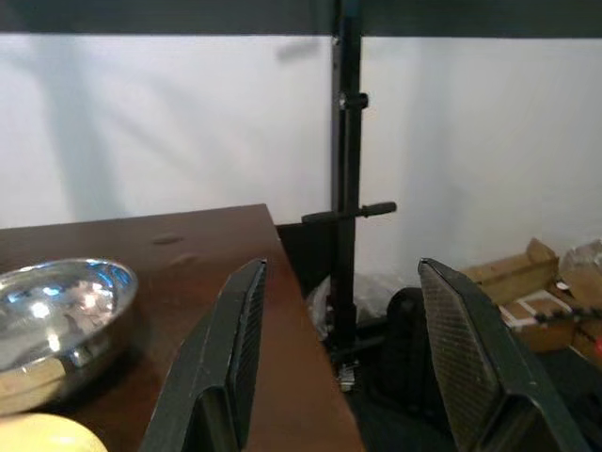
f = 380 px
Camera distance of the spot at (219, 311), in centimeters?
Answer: 8.2 cm
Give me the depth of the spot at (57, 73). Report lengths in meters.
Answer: 0.836 m
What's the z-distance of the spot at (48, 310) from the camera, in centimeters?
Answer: 36.0 cm
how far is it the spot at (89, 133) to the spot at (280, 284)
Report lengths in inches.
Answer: 27.3 in
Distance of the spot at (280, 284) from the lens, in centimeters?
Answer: 46.0 cm
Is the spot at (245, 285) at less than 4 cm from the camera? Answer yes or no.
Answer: no
